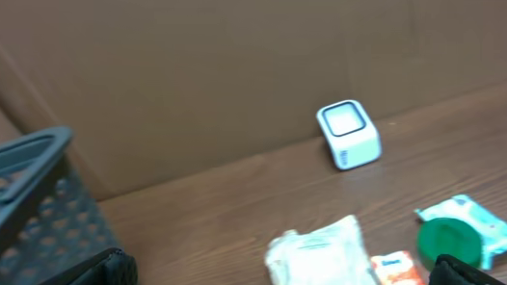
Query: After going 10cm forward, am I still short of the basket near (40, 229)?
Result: yes
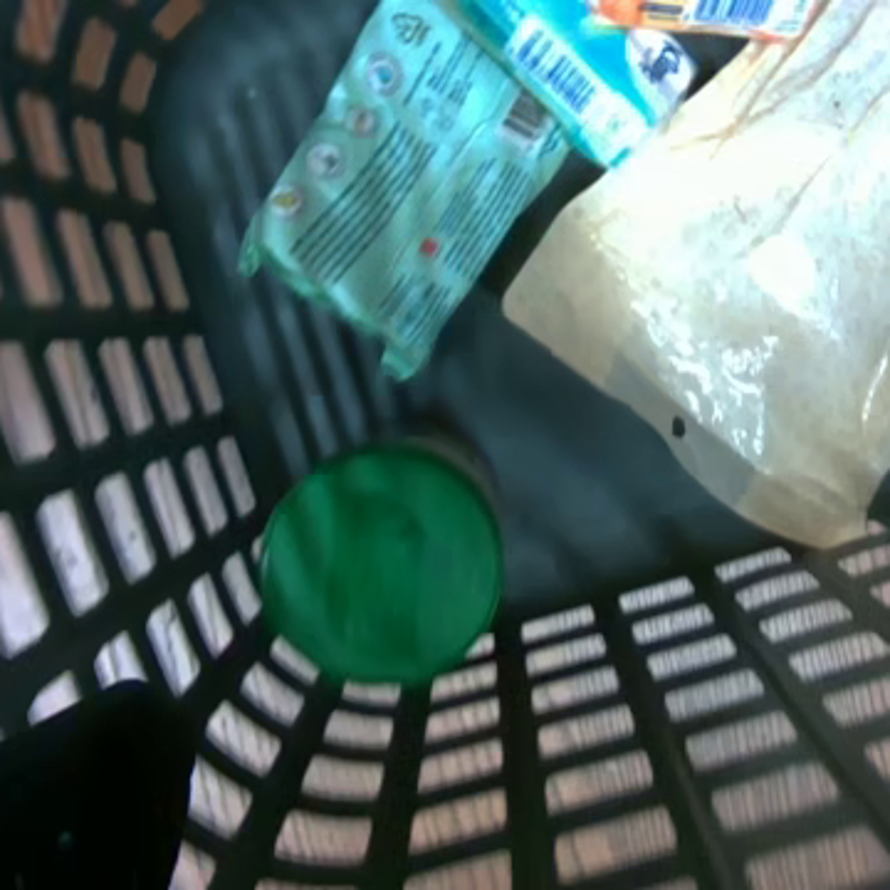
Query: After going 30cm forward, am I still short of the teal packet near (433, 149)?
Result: no
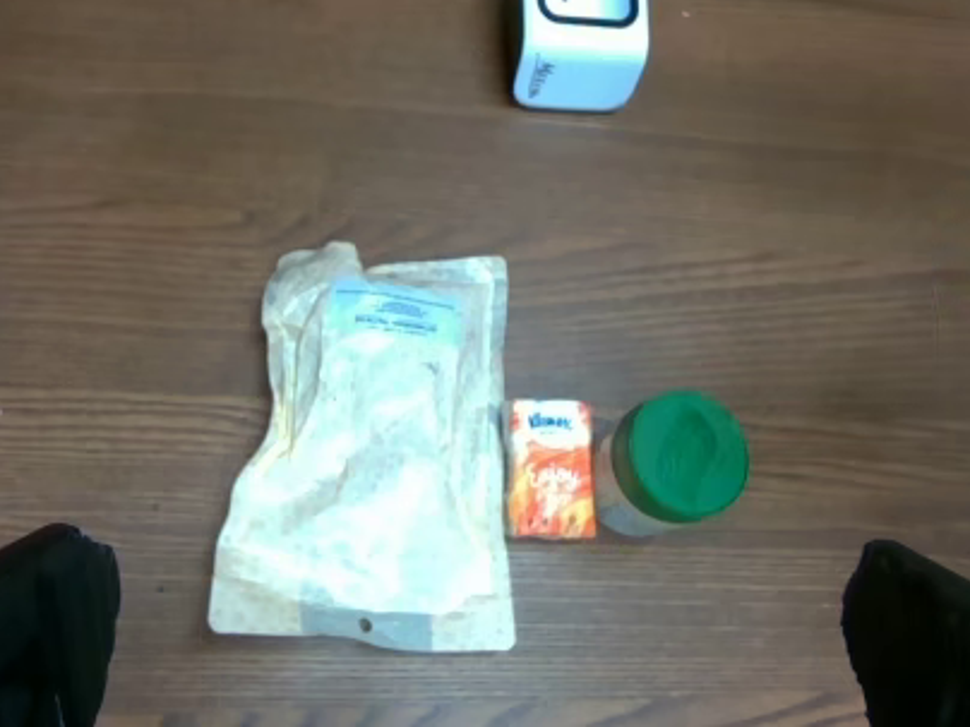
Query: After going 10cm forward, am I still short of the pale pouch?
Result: yes
